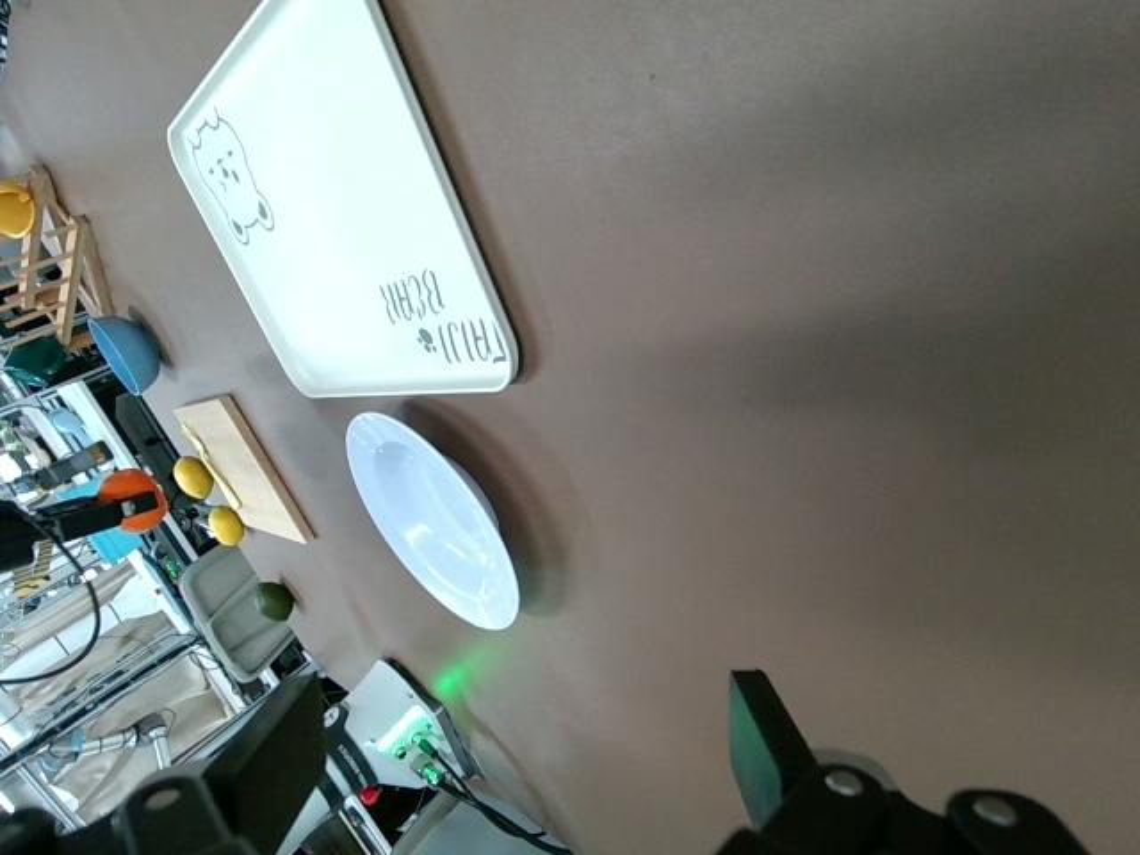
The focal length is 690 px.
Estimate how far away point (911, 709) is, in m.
0.35
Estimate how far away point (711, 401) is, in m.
0.34
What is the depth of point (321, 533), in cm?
96.5
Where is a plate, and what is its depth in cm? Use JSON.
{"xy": [431, 517], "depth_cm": 63.6}
